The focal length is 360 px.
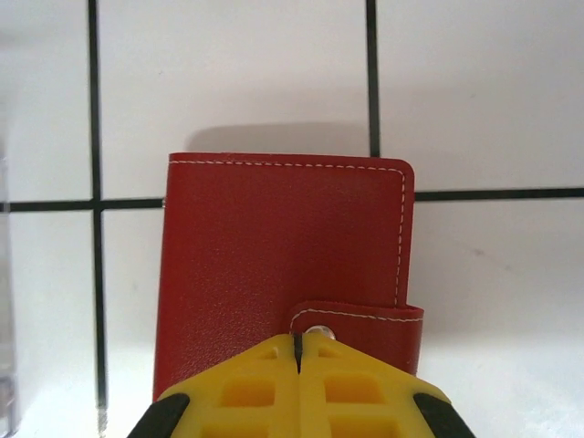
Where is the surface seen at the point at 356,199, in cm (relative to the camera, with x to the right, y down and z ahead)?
(1.8, -0.7, 10.3)

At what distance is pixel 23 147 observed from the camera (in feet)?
0.426

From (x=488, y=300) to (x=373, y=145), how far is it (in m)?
0.067

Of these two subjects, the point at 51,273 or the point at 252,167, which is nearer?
the point at 252,167

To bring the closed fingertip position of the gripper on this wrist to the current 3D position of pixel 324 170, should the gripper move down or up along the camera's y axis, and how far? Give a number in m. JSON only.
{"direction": "up", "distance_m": 0.050}

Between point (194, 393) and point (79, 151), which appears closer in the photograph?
point (194, 393)

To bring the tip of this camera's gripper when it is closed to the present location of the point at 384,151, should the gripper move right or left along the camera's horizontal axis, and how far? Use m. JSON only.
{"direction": "right", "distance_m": 0.030}

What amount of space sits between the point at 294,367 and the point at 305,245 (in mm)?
39

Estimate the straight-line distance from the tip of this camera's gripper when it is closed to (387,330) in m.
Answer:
0.026

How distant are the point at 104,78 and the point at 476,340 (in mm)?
162

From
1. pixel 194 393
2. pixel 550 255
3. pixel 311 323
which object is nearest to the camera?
pixel 194 393

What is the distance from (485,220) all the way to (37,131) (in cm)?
16.3

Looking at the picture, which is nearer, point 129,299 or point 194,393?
point 194,393

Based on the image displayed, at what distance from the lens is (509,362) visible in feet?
0.407

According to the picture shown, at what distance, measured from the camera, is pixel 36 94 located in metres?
0.130

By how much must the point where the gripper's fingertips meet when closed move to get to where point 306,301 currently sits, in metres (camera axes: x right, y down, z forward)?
(0.002, -0.012, 0.010)

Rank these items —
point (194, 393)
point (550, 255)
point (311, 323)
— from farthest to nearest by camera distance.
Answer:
point (550, 255) > point (311, 323) > point (194, 393)

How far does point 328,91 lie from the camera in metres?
0.126

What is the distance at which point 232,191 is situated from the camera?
107 mm

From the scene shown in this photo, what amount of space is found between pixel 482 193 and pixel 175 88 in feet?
0.374

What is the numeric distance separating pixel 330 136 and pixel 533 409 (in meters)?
0.118

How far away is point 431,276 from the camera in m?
0.125

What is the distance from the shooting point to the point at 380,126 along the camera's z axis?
0.125m

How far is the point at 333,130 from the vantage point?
126 mm

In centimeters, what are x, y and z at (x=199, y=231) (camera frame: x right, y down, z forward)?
(-2.8, 0.3, 10.8)

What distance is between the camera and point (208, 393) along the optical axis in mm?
64

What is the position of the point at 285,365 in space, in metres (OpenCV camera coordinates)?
(-0.001, 0.029, 0.074)
